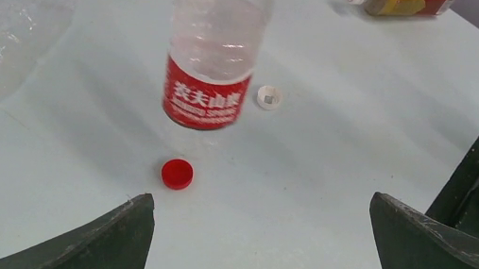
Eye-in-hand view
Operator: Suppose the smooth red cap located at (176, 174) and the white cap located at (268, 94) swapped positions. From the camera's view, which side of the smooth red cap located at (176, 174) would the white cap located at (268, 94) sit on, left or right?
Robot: left
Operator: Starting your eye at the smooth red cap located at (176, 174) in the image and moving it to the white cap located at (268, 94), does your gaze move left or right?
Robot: right
